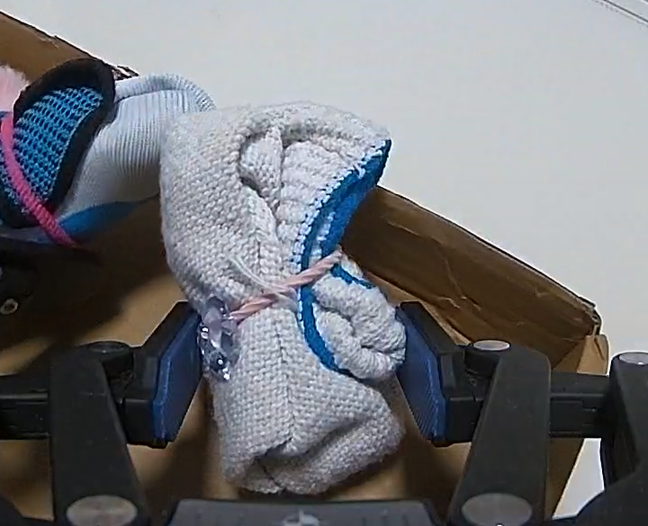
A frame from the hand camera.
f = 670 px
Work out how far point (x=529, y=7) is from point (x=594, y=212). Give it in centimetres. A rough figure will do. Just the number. 11
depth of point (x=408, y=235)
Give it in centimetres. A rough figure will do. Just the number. 17
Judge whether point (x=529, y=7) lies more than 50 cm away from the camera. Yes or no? no
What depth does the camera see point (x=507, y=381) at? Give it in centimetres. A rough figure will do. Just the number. 9
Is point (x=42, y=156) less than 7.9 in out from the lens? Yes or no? yes
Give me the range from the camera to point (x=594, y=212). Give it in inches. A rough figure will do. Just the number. 9
